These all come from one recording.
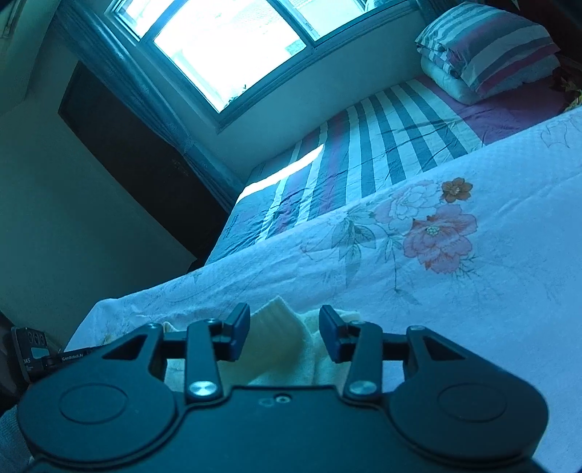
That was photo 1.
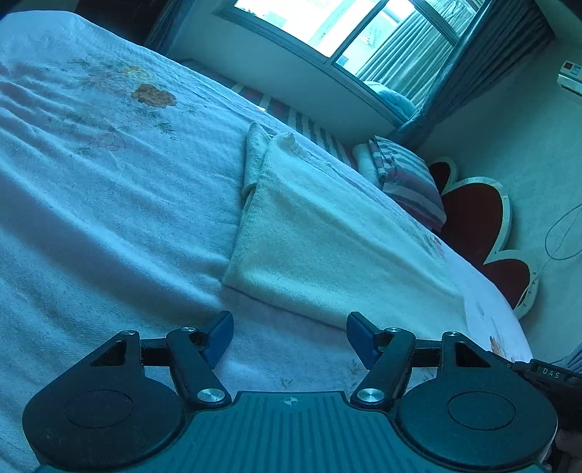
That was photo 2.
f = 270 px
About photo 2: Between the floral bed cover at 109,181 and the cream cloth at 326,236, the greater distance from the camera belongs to the cream cloth.
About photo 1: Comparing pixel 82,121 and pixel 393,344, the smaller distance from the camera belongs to pixel 393,344.
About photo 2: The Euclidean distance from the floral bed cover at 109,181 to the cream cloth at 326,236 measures 0.21 meters.
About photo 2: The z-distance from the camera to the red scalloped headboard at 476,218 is 1.46 meters.
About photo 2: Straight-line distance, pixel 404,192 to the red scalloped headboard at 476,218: 0.58 meters.
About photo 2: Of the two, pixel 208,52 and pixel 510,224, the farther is pixel 208,52.
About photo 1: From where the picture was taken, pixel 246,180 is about 2.02 meters away.
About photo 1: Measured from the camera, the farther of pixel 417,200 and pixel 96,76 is pixel 96,76.
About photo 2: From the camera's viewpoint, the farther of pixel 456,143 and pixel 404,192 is pixel 456,143.
